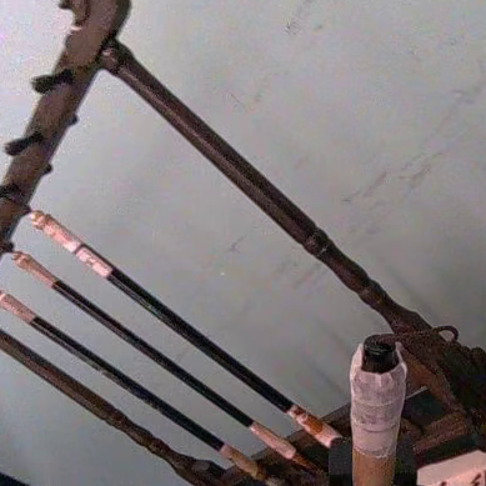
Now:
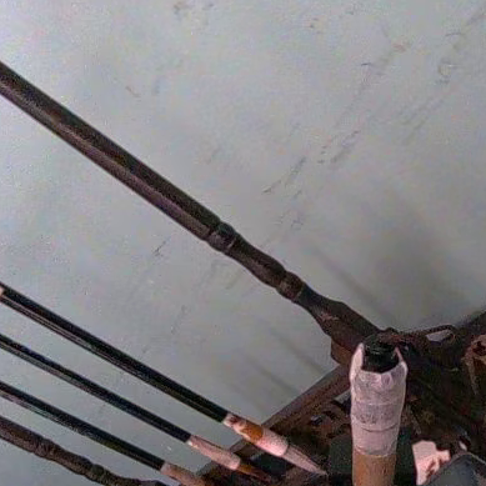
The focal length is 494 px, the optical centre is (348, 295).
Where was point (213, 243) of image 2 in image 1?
[308, 246]
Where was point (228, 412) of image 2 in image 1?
[293, 404]
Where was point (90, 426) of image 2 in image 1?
[163, 402]
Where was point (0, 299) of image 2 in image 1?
[107, 277]
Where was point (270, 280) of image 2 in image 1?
[354, 285]
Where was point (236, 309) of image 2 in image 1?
[299, 307]
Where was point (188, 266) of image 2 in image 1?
[259, 262]
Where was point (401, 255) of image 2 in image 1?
[466, 272]
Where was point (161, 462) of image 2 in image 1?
[221, 444]
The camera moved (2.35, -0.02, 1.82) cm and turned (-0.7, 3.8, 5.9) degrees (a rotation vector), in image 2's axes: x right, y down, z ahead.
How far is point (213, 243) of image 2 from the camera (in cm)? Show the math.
Match in image 1: (308, 246)
Lens distortion: small
Without the rotation = (308, 246) rotated by (0.7, -3.8, -5.9) degrees = (270, 246)
Disparity in x = 270 - 213 = 57 px
Pixels from centre = 270 - 348 = -78 px
Depth = (focal length * move right - pixels from centre * move ahead) / disparity = (494 * 2.35 - (-78) * 1.82) / 57 = (1160.9 - (-141.96)) / 57 = 1302.86 / 57 = 22.9 cm
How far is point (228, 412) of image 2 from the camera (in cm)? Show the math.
Match in image 1: (293, 404)
Lens distortion: small
Without the rotation = (293, 404) rotated by (0.7, -3.8, -5.9) degrees = (271, 405)
Disparity in x = 271 - 228 = 43 px
Pixels from centre = 271 - 348 = -77 px
Depth = (focal length * move right - pixels from centre * move ahead) / disparity = (494 * 2.35 - (-77) * 1.82) / 43 = (1160.9 - (-140.14)) / 43 = 1301.04 / 43 = 30.3 cm
